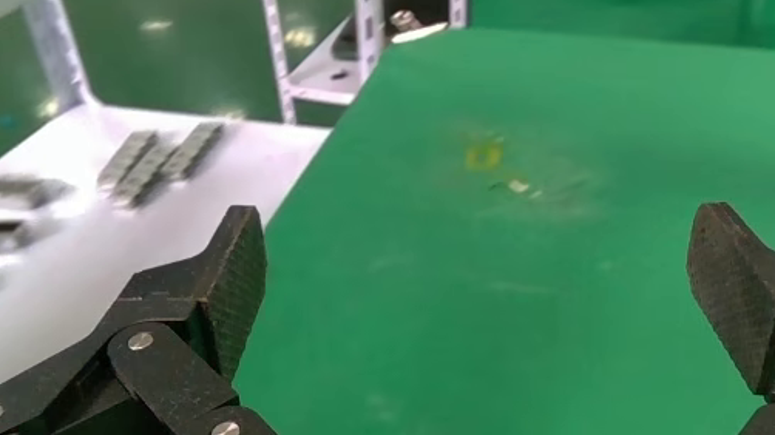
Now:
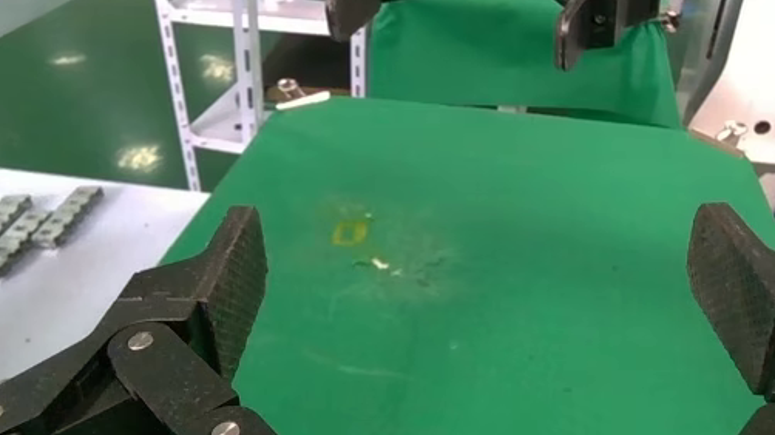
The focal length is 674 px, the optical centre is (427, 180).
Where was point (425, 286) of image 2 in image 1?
[567, 207]
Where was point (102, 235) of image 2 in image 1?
[227, 167]
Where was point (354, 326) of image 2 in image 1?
[498, 245]
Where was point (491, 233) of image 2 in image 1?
[631, 157]
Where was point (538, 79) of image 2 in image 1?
[653, 12]
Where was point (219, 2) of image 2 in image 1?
out of view
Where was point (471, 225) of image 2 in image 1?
[609, 150]
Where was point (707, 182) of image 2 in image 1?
out of view
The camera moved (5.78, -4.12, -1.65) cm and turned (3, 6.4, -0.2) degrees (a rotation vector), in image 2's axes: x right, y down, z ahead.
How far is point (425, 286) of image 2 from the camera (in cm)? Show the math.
In image 1: (567, 207)
Lens distortion: small
With the camera's turn undone = (567, 207) rotated by (-3, -6.4, 0.2) degrees = (490, 242)
Disparity in x = 490 − 425 = 65 px
Pixels from centre = 490 − 427 = 63 px
Depth = (focal length × move right − pixels from centre × move ahead) ÷ disparity = (674 × 5.78 − 63 × (-1.65)) ÷ 65 = (3895.72 − (-103.95)) ÷ 65 = 3999.67 ÷ 65 = 61.5 cm
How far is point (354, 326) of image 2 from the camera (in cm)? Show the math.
In image 1: (498, 245)
Lens distortion: small
With the camera's turn undone = (498, 245) rotated by (-3, -6.4, 0.2) degrees = (422, 281)
Disparity in x = 422 − 354 = 68 px
Pixels from centre = 422 − 427 = -5 px
Depth = (focal length × move right − pixels from centre × move ahead) ÷ disparity = (674 × 5.78 − (-5) × (-1.65)) ÷ 68 = (3895.72 − 8.25) ÷ 68 = 3887.47 ÷ 68 = 57.2 cm
